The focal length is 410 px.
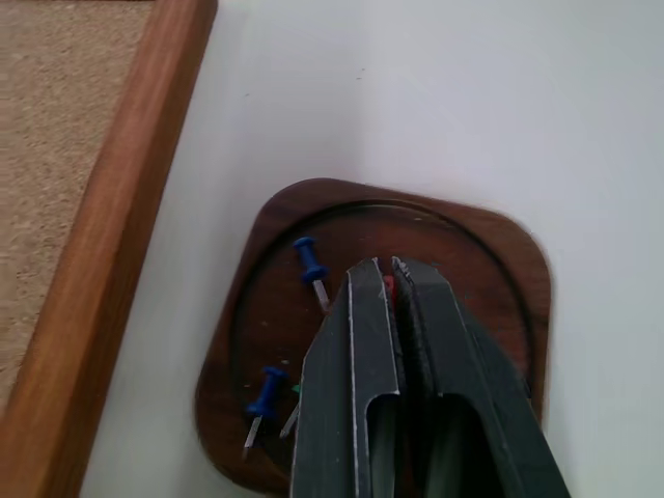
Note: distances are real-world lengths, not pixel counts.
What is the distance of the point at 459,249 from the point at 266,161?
0.08m

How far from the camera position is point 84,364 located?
0.374 feet

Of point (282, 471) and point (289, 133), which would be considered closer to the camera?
point (282, 471)

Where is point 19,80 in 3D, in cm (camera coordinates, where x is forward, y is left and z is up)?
(16.4, 12.5, 6.9)

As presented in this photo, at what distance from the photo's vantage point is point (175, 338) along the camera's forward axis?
12.7cm

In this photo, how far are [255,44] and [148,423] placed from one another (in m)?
0.15

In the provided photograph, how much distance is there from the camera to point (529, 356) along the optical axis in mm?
117

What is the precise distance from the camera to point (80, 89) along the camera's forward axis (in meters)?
0.16

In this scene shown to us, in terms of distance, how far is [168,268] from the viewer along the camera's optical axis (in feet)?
0.45

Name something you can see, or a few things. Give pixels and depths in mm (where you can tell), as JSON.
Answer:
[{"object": "tray", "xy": [498, 270], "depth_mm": 128}, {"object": "red pushpin", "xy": [389, 283]}]

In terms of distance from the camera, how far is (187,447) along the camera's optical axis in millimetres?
115

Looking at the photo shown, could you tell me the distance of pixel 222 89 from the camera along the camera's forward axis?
167 mm

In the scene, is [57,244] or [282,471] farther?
[57,244]

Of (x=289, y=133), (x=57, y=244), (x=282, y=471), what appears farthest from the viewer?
(x=289, y=133)

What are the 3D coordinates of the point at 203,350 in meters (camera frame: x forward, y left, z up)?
(0.125, 0.038, -0.031)

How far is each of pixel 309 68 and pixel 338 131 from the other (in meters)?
0.04

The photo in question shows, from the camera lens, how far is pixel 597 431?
0.370ft
